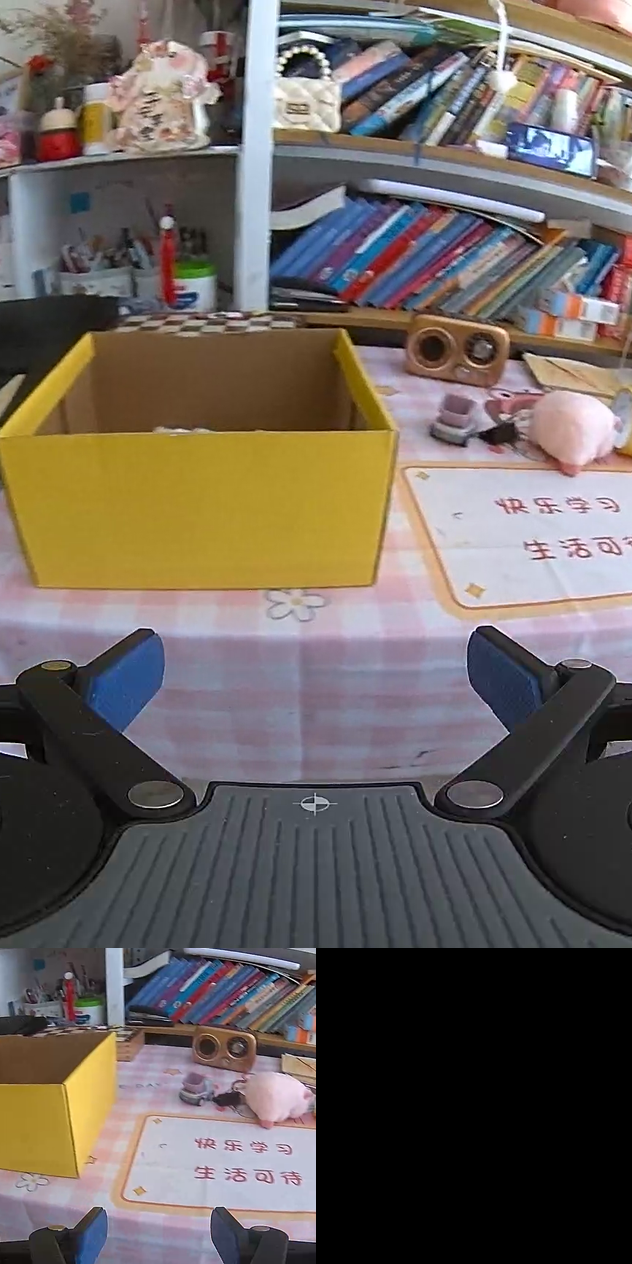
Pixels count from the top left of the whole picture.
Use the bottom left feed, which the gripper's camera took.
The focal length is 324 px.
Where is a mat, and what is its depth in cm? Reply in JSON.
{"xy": [277, 1165], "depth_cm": 39.7}
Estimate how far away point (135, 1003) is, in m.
0.858
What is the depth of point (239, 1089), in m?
0.596
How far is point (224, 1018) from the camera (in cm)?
84.1
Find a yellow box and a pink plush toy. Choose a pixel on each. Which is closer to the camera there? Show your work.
Yellow box: at (18, 1110), depth ≈ 32.2 cm
Pink plush toy: at (277, 1098), depth ≈ 45.3 cm
Depths: 32.2 < 45.3
Answer: yellow box
